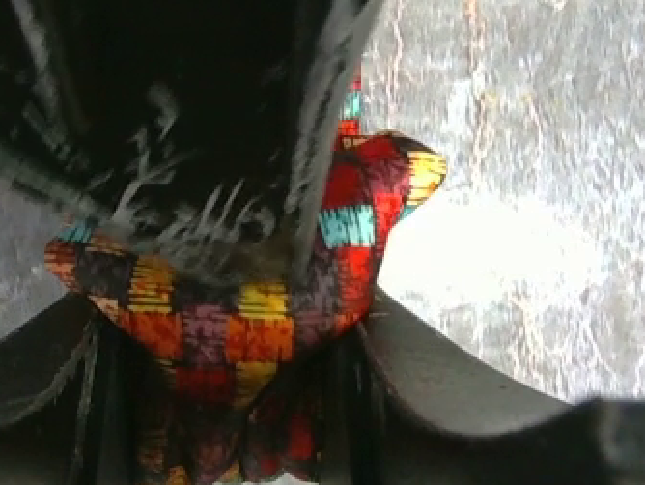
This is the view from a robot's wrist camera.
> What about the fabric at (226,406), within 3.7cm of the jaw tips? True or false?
false
